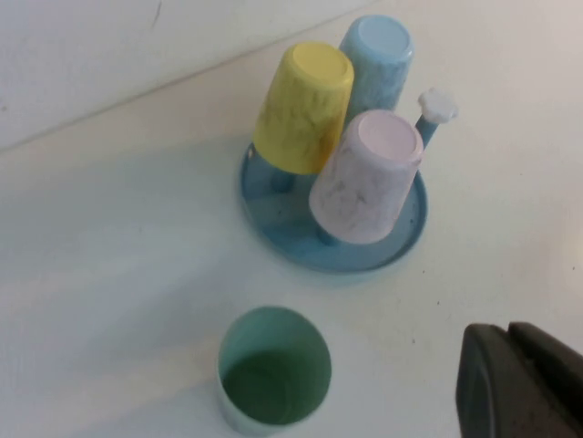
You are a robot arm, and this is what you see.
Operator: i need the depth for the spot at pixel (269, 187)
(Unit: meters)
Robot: 0.533
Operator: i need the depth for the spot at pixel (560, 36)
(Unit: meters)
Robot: 0.773
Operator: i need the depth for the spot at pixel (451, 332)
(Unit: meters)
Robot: 0.496
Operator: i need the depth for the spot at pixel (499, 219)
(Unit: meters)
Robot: 0.578
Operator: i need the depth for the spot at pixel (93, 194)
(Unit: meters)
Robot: 0.494
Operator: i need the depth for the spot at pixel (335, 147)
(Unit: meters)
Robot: 0.432
